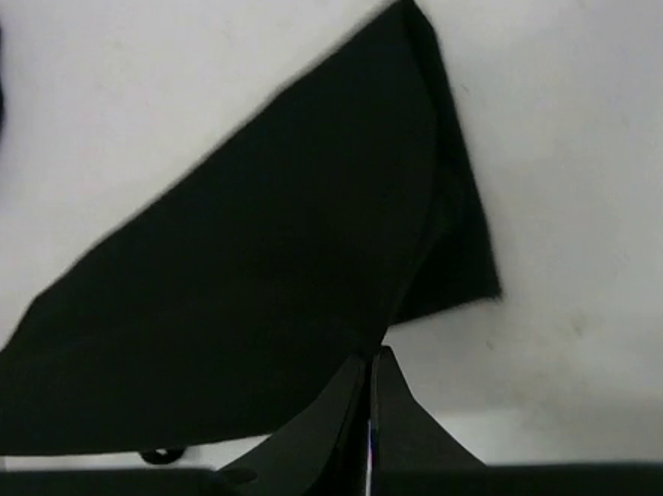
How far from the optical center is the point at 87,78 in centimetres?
47.4

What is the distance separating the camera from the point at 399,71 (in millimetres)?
245

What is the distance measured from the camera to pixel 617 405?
18.4 cm

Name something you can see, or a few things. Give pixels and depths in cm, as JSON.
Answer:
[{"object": "garment", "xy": [240, 292], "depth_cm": 31.7}]

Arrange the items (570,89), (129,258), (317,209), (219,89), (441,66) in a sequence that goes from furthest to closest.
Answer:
(129,258) > (219,89) > (317,209) > (441,66) > (570,89)

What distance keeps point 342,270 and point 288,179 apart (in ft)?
0.189

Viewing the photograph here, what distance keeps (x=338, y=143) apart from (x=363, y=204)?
0.107 feet

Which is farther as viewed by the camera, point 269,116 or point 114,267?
point 114,267

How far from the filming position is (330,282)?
275mm

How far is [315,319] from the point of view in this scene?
0.278m

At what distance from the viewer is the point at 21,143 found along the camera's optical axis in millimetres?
596

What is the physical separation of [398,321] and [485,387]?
1.92 inches

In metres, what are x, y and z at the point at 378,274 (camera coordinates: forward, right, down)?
(0.253, 0.021, 0.012)

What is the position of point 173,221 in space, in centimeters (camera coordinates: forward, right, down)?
(37.0, -9.5, -1.6)

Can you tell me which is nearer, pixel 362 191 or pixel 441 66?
pixel 441 66

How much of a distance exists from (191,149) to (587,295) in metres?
0.257

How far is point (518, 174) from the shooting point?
0.208 m

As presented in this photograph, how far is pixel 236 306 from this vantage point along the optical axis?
315mm
